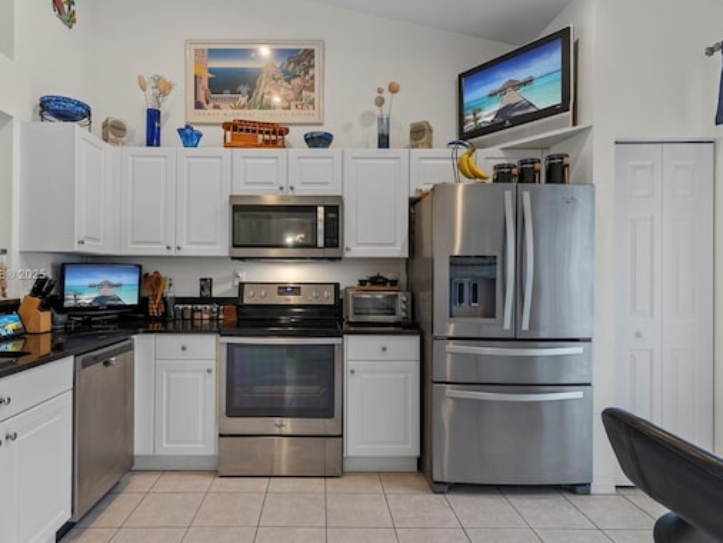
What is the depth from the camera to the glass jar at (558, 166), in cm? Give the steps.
Opposite edges: (558, 153), (558, 184)
Actual size parallel to the image plane ~ 19.1 cm
Size in pixels = 184 - 153 = 31 px
Focal length ~ 470 px
Depth = focal length * actual size / size in pixels = 470 * 19.1 / 31 = 289.6 cm
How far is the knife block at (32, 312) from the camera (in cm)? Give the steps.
Opposite edges: (30, 295), (30, 333)
Actual size parallel to the image plane ~ 22.0 cm
Size in pixels = 333 - 295 = 38 px
Depth = focal length * actual size / size in pixels = 470 * 22.0 / 38 = 272.1 cm
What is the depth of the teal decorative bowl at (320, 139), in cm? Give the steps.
Opposite edges: (303, 139), (333, 139)
Actual size parallel to the image plane ~ 21.4 cm
Size in pixels = 333 - 303 = 30 px
Depth = focal length * actual size / size in pixels = 470 * 21.4 / 30 = 335.3 cm
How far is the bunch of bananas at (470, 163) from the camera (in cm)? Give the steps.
Opposite edges: (456, 140), (476, 180)
Actual size parallel to the image plane ~ 29.0 cm
Size in pixels = sqrt((476 - 456)**2 + (180 - 140)**2) = 45 px
Depth = focal length * actual size / size in pixels = 470 * 29.0 / 45 = 302.9 cm
